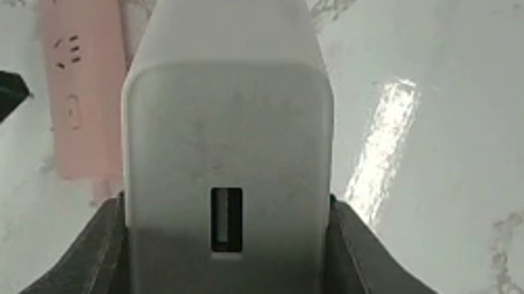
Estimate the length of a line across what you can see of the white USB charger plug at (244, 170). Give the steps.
Real size ≈ 3.1 cm
Opposite edges: (126, 170), (330, 170)
Apparent size = 330 - 126 = 204 px
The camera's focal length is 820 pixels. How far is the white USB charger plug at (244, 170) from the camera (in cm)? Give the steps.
Depth = focal length · real size / apparent size = 820 · 3.1 / 204 = 12.5 cm
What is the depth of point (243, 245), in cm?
12.8
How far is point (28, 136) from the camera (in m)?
0.53
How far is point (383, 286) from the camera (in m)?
0.10
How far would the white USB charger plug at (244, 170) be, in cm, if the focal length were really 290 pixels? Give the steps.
Depth = focal length · real size / apparent size = 290 · 3.1 / 204 = 4.4 cm
